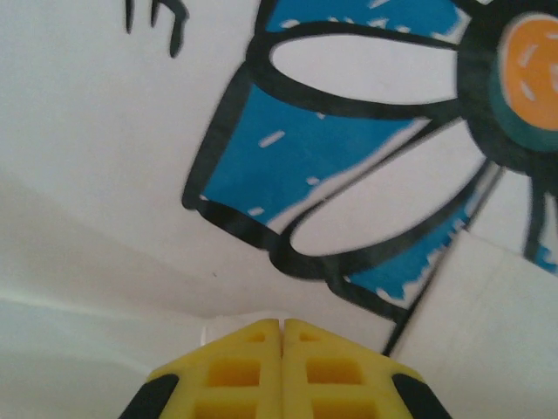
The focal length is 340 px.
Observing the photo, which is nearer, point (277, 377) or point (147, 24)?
point (277, 377)

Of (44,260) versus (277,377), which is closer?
(277,377)

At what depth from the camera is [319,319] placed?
0.122 metres

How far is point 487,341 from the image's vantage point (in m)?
0.124

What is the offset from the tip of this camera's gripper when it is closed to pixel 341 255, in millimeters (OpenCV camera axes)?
(21, -18, 28)

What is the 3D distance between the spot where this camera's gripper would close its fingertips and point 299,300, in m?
0.029

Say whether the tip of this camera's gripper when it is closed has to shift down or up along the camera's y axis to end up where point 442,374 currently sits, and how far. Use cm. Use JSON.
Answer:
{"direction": "down", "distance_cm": 2.6}

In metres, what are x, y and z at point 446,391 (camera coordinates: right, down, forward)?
(0.061, 0.068, 0.124)

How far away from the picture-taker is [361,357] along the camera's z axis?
0.070 meters

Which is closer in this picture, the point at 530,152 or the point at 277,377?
the point at 277,377

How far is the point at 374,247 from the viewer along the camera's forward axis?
0.122 meters

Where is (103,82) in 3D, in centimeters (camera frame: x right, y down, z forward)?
(-6.2, -4.3, 11.7)

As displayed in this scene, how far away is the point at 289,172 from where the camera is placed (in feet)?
0.394

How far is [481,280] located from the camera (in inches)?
4.85

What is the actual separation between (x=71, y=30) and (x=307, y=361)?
0.425ft

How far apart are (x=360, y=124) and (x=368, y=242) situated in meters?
0.042

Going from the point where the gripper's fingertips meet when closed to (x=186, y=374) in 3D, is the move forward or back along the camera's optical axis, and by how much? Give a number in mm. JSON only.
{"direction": "back", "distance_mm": 30}

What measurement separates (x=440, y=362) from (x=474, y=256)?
0.134 ft

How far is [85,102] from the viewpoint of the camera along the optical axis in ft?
0.385

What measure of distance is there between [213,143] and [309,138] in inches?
1.33

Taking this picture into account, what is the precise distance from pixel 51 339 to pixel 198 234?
64 mm

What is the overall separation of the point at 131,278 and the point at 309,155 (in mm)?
76

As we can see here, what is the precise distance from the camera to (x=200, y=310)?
0.121 meters

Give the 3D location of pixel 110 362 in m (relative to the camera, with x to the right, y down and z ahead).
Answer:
(-0.061, 0.056, 0.120)

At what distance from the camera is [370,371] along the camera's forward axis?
64 millimetres
